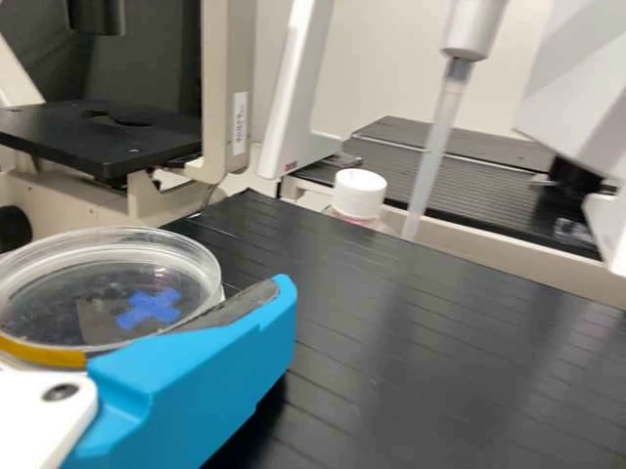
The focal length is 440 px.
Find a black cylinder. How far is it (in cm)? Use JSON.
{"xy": [92, 17], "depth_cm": 36.3}
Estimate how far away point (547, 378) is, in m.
0.193
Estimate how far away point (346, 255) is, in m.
0.273
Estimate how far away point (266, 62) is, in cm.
105.3
